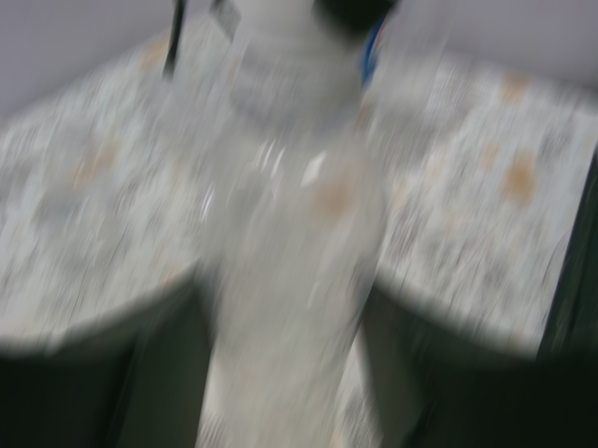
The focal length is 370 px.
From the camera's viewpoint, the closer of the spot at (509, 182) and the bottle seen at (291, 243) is the bottle seen at (291, 243).
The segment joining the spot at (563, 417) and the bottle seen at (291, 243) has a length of 6 centimetres.
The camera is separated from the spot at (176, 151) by 48 centimetres.
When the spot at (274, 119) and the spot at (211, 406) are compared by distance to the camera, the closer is the spot at (274, 119).
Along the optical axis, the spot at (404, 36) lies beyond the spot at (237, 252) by 33 centimetres.
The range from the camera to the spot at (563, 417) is 4 centimetres.
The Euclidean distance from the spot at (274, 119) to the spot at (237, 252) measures 3 centimetres.
